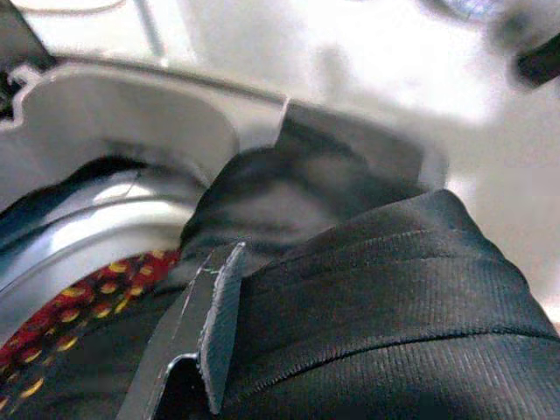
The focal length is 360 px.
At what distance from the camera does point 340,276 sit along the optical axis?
3.76 inches

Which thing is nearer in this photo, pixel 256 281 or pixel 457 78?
pixel 256 281

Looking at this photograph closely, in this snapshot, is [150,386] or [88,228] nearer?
[150,386]

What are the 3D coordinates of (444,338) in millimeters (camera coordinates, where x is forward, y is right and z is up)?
(70, 32, -25)

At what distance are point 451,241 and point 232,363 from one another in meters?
0.065

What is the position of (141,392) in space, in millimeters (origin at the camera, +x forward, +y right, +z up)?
(65, -26, -34)

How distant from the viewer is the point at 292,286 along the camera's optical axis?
0.099m

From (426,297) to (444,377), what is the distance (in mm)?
19

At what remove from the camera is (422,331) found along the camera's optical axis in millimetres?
72

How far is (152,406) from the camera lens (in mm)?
62

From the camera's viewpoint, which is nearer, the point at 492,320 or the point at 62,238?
the point at 492,320

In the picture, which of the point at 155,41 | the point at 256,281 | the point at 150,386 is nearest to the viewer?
the point at 150,386

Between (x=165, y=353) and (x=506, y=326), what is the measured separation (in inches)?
2.68

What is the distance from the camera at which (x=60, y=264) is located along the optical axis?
38.1 centimetres

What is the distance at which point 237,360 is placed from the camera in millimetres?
83

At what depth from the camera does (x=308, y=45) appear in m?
0.500

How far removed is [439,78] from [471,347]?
0.450m

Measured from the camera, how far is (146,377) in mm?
67

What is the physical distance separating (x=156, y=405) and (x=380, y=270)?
0.059 meters

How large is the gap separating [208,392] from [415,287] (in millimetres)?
51

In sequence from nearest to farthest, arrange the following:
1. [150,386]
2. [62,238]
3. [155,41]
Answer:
[150,386] → [62,238] → [155,41]

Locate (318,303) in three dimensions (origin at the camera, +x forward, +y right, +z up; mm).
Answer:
(90, 9, -24)

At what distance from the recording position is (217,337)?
77mm
